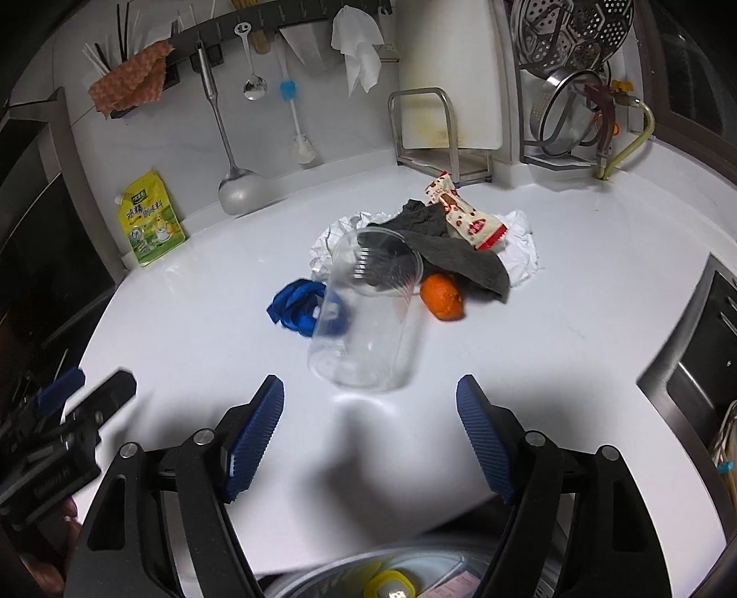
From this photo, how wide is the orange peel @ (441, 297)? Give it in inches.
1
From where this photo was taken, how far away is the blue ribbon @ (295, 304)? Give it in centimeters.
21
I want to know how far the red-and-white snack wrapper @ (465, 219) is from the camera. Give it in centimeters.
23
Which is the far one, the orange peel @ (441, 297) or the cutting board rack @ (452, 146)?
cutting board rack
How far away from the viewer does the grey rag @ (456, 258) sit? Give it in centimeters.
18
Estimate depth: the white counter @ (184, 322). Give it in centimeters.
27
